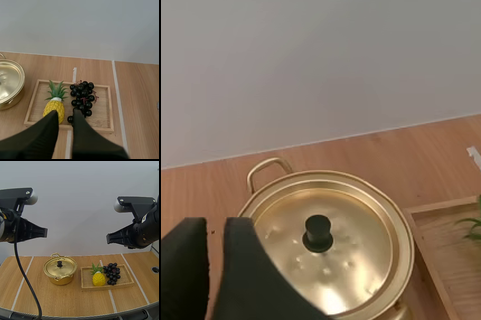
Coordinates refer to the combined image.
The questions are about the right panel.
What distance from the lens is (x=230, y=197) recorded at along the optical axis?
0.547 m

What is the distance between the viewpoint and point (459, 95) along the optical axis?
2.001 feet

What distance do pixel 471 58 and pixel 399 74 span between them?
9.3 cm

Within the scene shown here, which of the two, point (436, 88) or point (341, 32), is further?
point (436, 88)

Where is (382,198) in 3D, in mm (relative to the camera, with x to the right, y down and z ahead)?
(60, 37, 450)

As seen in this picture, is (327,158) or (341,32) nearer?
(341,32)

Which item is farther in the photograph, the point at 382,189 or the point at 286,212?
the point at 382,189

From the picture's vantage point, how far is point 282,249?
0.414 metres

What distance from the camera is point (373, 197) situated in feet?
1.480

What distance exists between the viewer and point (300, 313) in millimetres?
68

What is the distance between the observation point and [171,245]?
97 millimetres

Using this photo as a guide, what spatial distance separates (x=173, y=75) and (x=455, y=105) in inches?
14.92

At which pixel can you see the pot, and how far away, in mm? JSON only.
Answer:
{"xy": [329, 245], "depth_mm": 409}

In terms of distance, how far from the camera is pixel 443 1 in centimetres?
49.6

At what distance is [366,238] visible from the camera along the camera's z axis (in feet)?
1.380

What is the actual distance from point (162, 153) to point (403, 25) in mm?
342

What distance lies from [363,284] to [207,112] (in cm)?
27.7

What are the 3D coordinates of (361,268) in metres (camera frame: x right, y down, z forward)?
(0.034, 0.095, 0.400)
